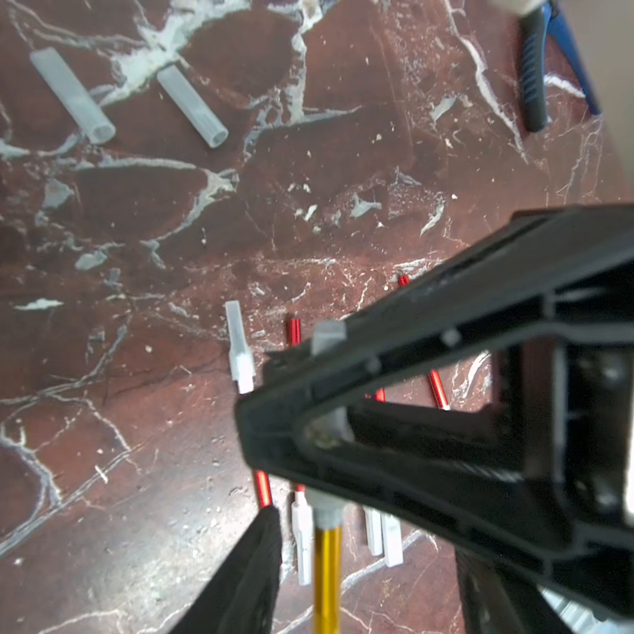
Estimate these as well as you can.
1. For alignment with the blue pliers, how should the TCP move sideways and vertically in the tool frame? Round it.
That's 16 cm to the right and 17 cm up.
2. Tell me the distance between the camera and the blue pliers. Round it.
The blue pliers sit about 32 cm away.
